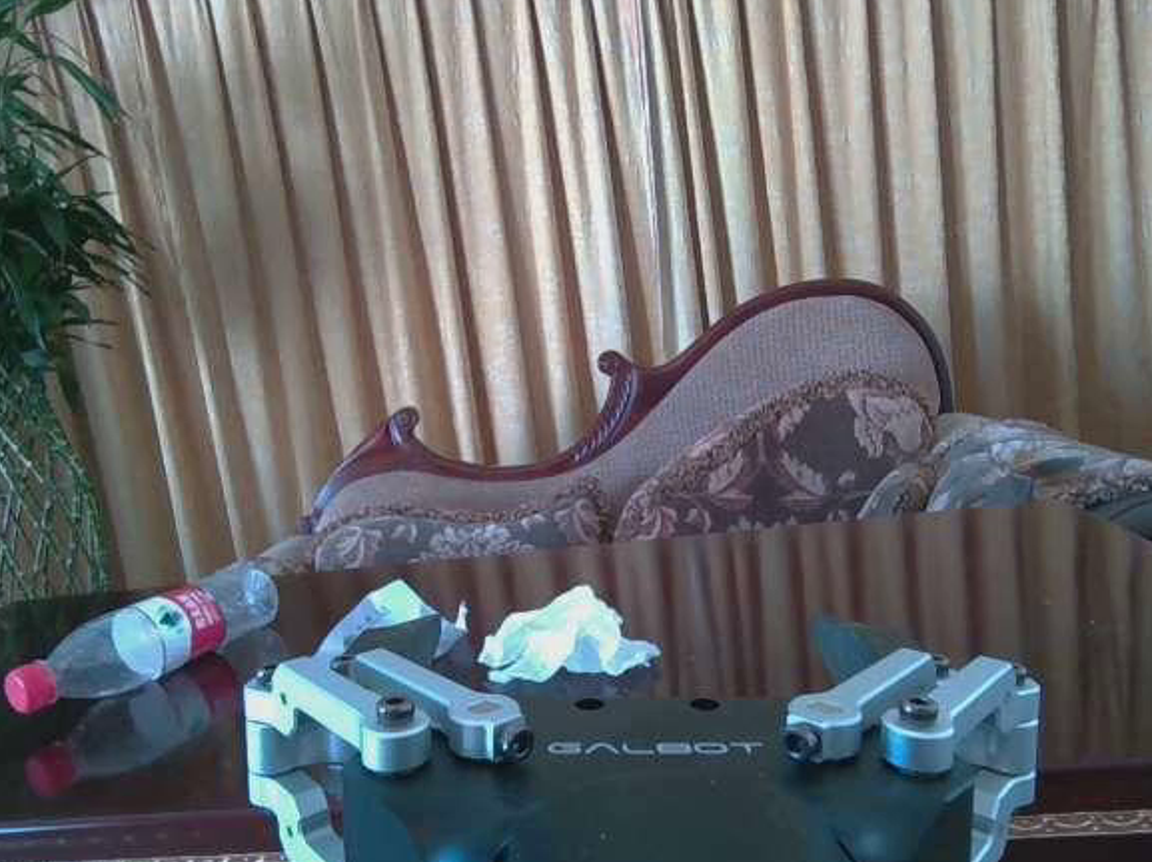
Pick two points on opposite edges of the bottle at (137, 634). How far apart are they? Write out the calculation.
True size ≈ 5.9 cm
Edges: (127, 607), (154, 678)
Size in the image = sqrt((154 - 127)^2 + (678 - 607)^2) = 76 px
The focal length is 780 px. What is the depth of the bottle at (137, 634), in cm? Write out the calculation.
Distance from the camera = focal length * true size / size in the image = 780 * 5.9 / 76 = 60.6 cm
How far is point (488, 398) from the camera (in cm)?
259.2
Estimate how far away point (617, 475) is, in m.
1.94
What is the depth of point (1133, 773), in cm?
37.1
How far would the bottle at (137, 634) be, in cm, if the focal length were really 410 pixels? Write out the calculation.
Distance from the camera = focal length * true size / size in the image = 410 * 5.9 / 76 = 31.8 cm
